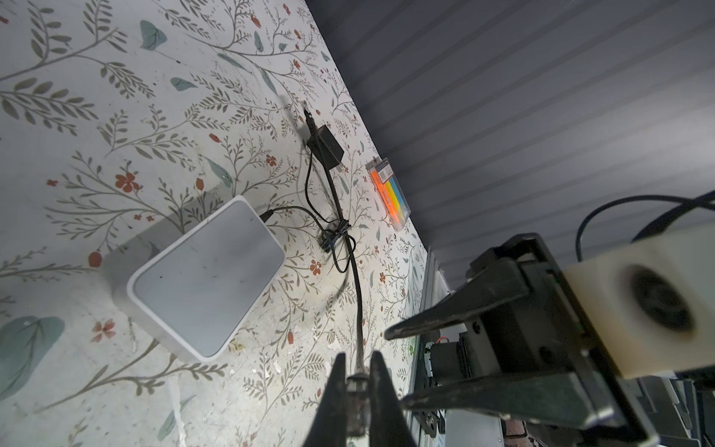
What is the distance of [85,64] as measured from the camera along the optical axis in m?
0.168

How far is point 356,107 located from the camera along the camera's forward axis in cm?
60.4

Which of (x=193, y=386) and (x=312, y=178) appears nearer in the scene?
(x=193, y=386)

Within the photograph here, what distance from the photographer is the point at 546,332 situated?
12.8 centimetres

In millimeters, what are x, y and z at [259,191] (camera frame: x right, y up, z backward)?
(-102, 31, -260)

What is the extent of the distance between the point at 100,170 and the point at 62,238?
4.4 centimetres

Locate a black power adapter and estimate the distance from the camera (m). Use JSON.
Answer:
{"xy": [325, 149], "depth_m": 0.349}

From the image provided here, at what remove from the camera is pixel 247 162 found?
25.8cm

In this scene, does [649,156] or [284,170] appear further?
[649,156]

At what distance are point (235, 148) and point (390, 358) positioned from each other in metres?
0.331

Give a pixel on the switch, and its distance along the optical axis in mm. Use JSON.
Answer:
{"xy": [209, 278], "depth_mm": 172}

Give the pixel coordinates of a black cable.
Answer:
(358, 302)

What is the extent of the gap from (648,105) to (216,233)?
27.56 inches

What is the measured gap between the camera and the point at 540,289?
13.6 cm

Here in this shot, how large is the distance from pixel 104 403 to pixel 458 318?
0.195 metres

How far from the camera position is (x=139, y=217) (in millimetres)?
168

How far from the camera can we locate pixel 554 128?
502mm

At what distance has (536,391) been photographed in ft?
0.373

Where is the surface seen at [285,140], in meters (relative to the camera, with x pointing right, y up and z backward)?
(-0.091, 0.098, -0.320)

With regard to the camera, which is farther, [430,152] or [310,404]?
[430,152]
